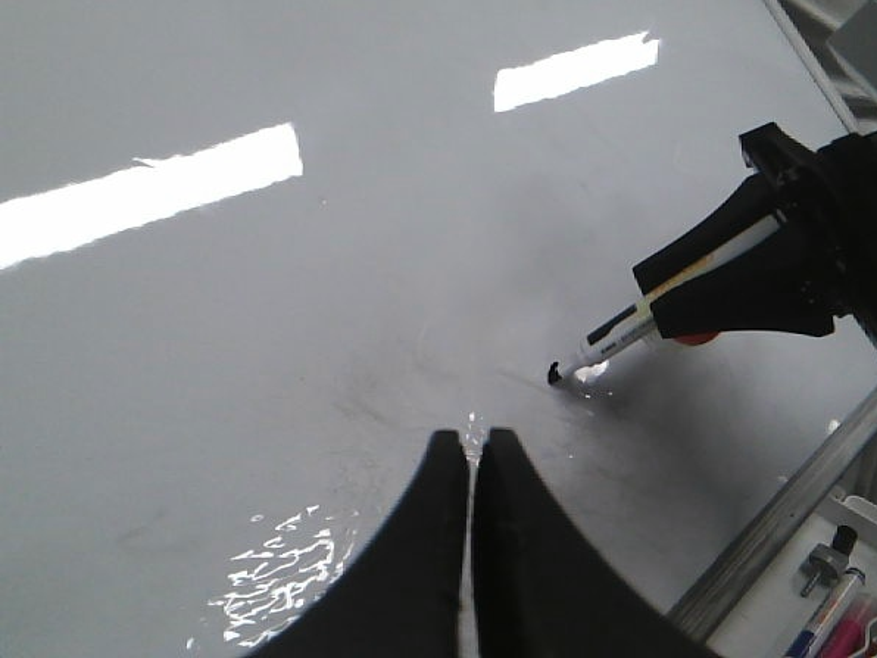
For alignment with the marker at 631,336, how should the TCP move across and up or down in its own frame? 3.2 in right / 3.1 in down
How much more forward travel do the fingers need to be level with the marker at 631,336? 8.7 in
